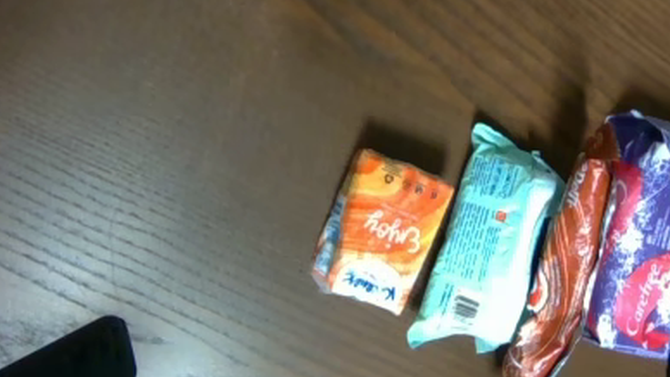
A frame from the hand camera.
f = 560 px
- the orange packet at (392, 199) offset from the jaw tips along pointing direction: 0.174 metres
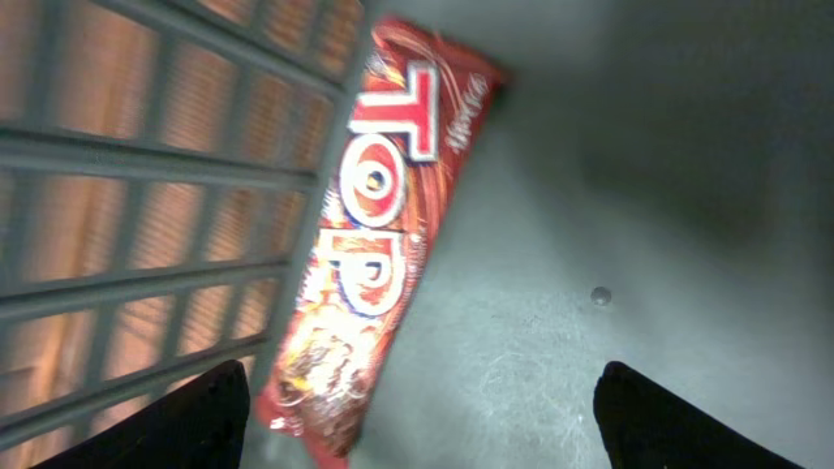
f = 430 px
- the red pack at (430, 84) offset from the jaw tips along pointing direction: 0.090 metres
